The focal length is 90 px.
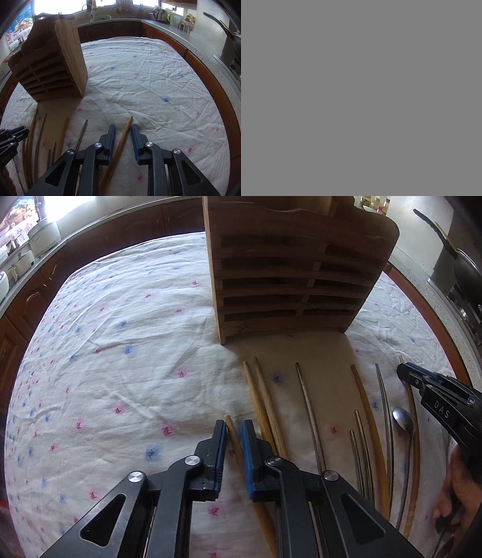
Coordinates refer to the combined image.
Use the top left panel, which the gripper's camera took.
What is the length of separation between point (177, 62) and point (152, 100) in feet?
0.601

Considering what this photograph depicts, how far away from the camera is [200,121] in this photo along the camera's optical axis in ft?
0.398

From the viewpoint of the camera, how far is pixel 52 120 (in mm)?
132

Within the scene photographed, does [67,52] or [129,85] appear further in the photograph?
[129,85]

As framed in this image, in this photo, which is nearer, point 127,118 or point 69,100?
point 127,118

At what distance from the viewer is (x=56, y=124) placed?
0.127 meters

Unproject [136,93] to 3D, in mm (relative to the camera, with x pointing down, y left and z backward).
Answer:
(-18, -25, -160)

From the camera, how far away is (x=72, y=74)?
11.9 cm

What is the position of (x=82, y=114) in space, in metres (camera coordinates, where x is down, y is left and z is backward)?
(0.018, 0.063, -0.139)

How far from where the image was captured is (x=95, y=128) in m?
0.126

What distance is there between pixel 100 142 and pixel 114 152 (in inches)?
1.44

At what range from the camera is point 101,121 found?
0.132 metres

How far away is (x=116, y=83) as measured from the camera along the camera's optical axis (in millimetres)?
175

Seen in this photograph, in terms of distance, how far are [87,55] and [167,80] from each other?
243mm

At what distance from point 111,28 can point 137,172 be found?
4.224ft

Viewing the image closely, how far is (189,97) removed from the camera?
0.495ft

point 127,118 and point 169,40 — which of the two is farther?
point 169,40
